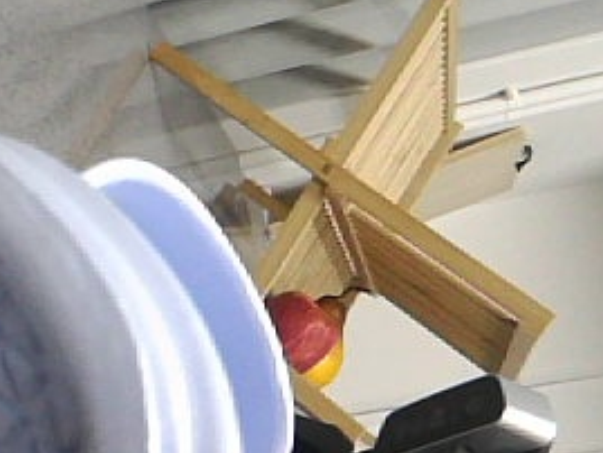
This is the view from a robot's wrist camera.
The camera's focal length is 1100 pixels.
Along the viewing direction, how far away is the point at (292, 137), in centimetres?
93.3 cm.
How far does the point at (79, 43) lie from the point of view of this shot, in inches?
28.5 in.
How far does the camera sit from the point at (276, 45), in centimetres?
116.4 cm.
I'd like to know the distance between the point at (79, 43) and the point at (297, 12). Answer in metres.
0.415 m.
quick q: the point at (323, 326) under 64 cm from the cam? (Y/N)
N.
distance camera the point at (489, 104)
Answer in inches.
57.2 in.
